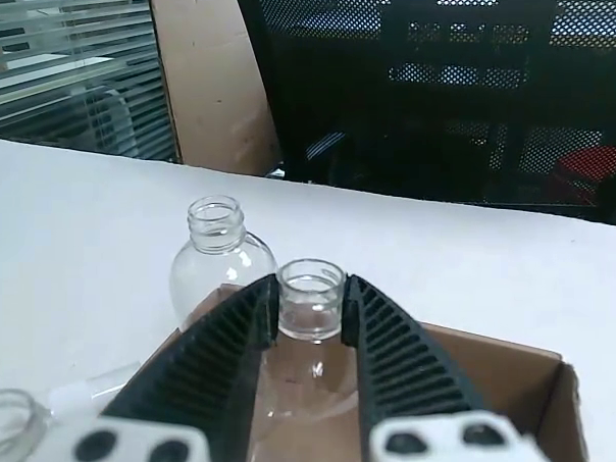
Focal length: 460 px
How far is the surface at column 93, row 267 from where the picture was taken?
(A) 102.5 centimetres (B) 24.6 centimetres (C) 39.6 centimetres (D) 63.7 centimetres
C
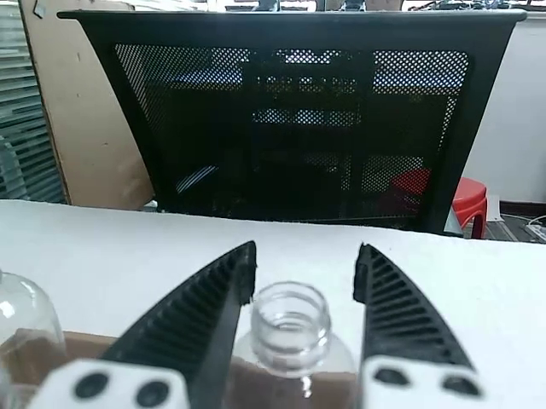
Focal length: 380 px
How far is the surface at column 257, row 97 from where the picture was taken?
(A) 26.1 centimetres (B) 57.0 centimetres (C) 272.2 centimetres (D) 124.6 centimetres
B
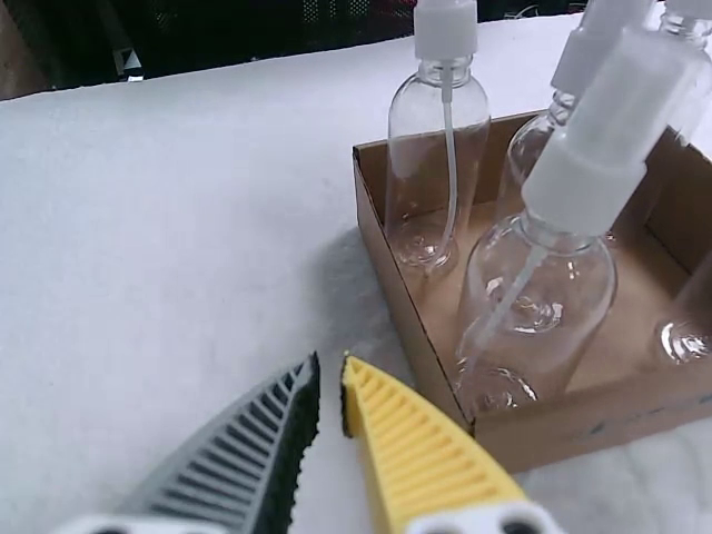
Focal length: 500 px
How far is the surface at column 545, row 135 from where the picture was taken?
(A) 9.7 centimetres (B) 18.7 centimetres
B
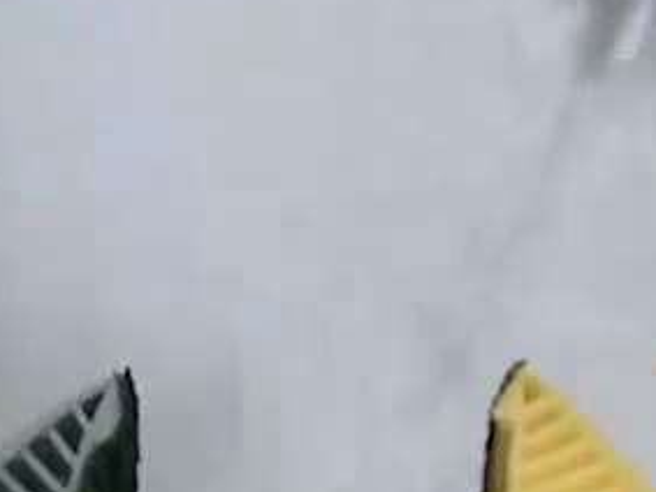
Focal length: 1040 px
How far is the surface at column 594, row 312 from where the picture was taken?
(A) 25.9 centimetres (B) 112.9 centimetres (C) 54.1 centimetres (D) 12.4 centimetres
A
